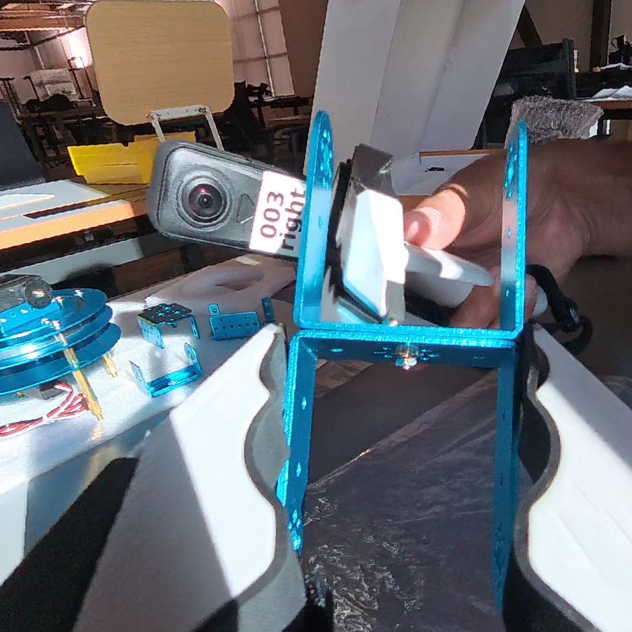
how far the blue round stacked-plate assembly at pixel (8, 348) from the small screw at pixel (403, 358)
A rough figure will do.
It comes to 31 cm.
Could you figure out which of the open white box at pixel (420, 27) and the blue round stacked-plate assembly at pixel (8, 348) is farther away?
It would be the open white box.
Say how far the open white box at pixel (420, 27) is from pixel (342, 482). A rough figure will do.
Around 64 cm, point to point.
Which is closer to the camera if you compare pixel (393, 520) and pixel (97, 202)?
Pixel (393, 520).
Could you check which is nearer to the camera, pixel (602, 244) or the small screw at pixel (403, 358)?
The small screw at pixel (403, 358) sits closer.
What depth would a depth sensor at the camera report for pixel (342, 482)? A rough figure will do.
I'd say 31 cm.
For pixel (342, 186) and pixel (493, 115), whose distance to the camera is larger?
I'd go with pixel (493, 115).
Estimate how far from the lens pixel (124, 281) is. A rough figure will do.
Maybe 177 cm.
